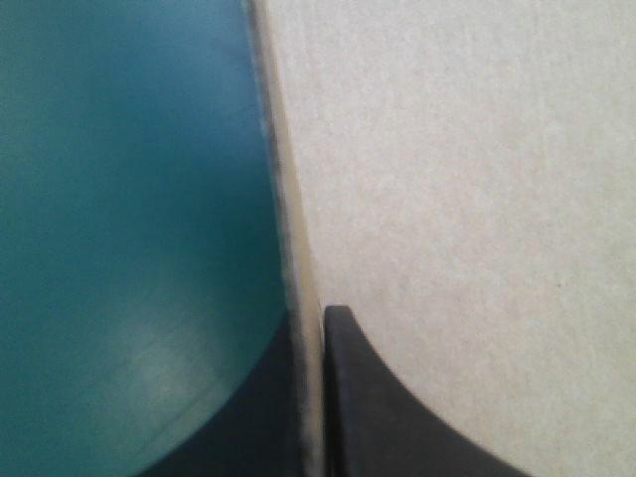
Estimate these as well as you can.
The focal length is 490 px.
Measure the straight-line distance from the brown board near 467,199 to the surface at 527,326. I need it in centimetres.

5.6 centimetres

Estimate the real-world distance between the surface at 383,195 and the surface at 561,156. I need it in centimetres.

7.2 centimetres

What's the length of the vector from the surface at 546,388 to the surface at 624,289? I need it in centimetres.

5.0 centimetres

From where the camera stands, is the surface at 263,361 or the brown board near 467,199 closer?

the surface at 263,361

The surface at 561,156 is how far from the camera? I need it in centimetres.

19.4 centimetres

